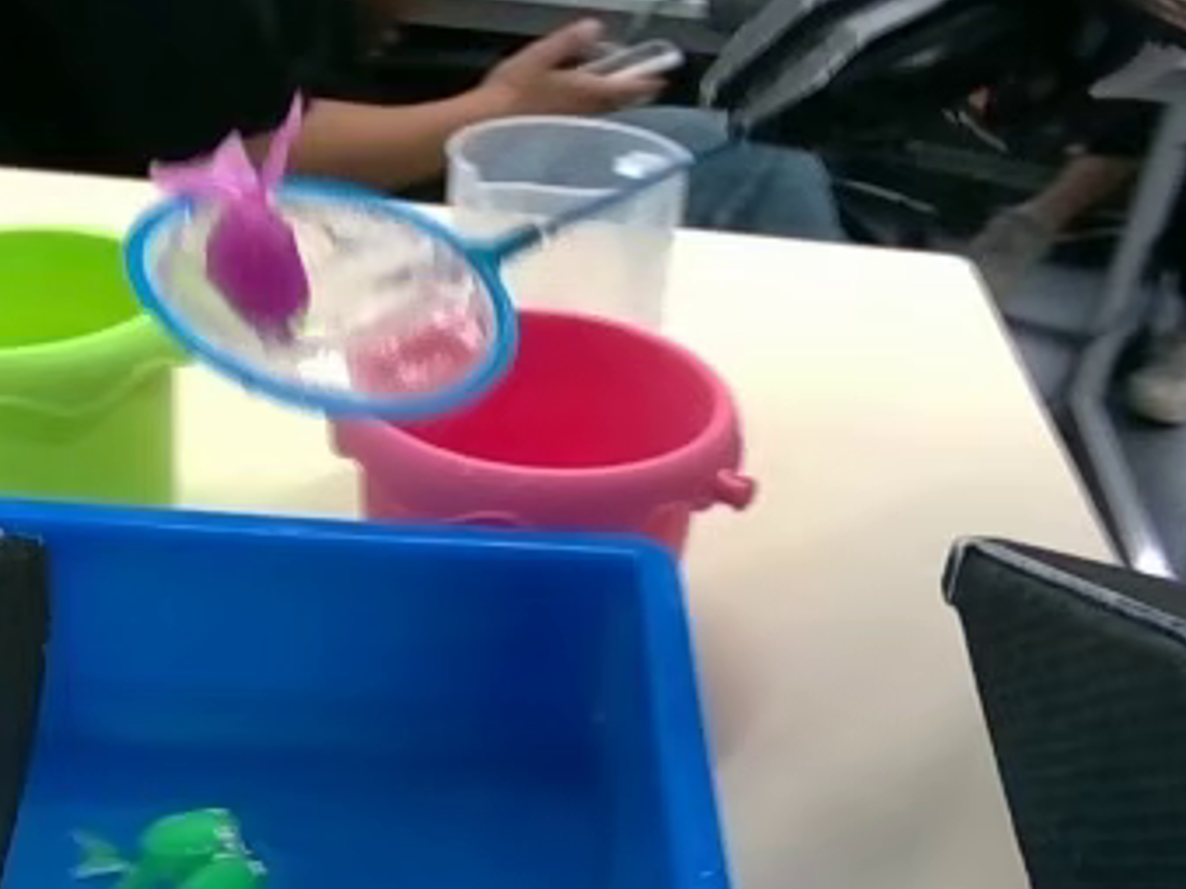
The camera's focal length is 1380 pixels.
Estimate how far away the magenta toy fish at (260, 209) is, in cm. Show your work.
Real span ≈ 4.2 cm
Opposite edges: (228, 142), (306, 302)
Span in the image = √((306 − 228)² + (302 − 142)²) = 178 px
Depth = focal length × real span ÷ span in the image = 1380 × 4.2 ÷ 178 = 32.6 cm
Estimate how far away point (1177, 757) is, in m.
0.073
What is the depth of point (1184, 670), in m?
0.072
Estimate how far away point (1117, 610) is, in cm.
8.0
